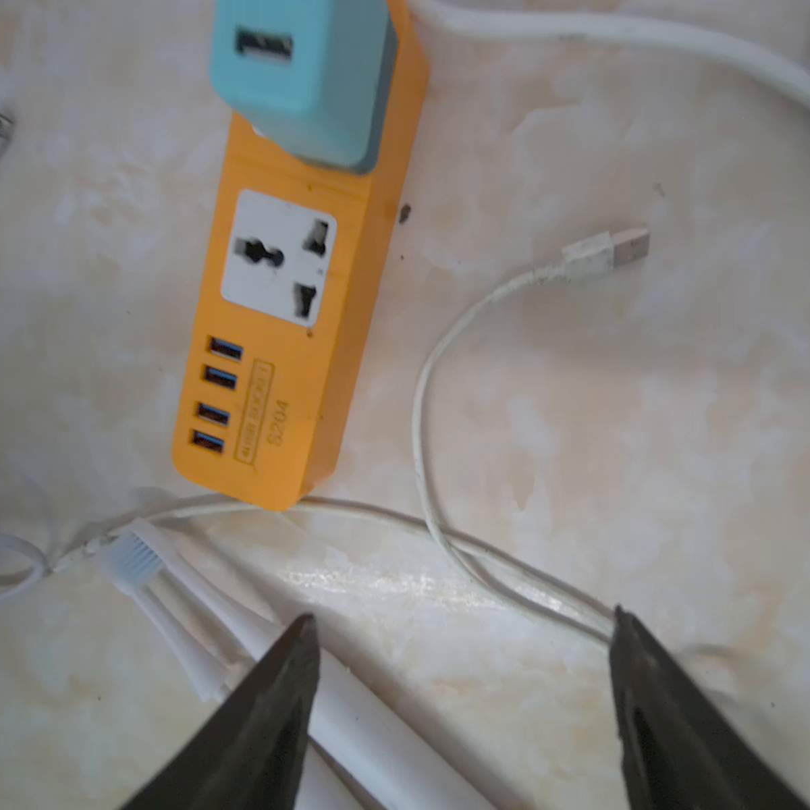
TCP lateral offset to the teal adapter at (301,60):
left: 3.6 centimetres
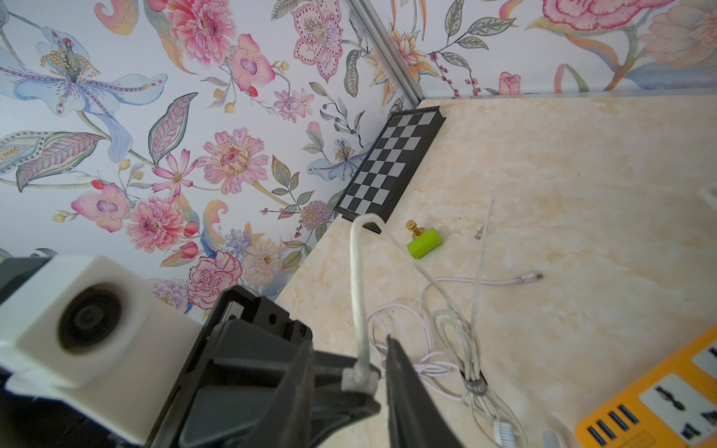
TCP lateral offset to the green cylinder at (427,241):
right: 13.2 centimetres
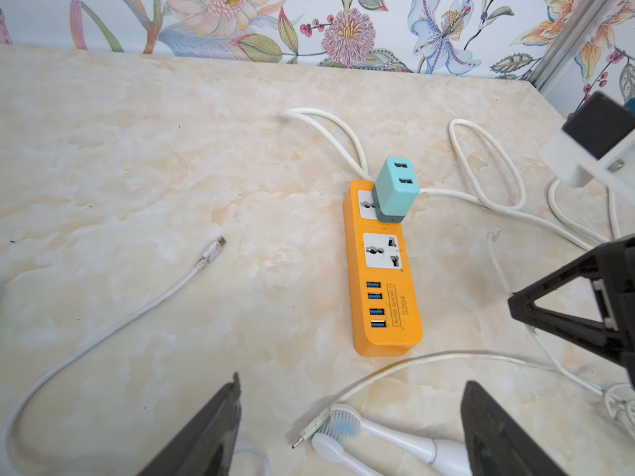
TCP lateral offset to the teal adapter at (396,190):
right: 3.8 centimetres
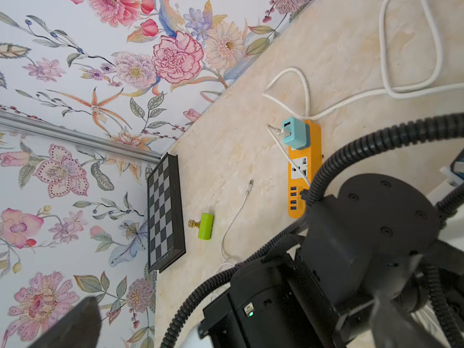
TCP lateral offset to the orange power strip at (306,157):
right: 11.5 centimetres
